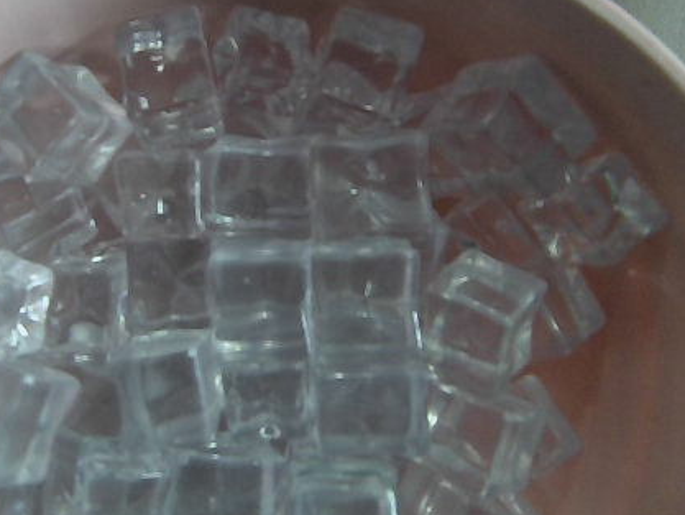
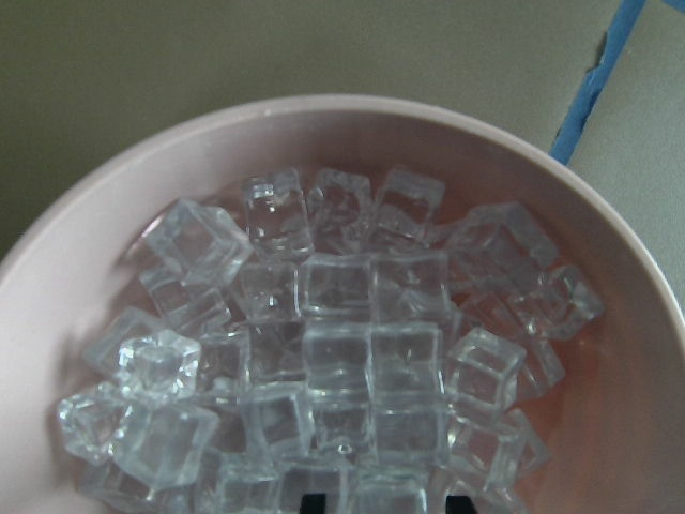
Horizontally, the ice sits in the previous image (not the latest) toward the left.
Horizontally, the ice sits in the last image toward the left.
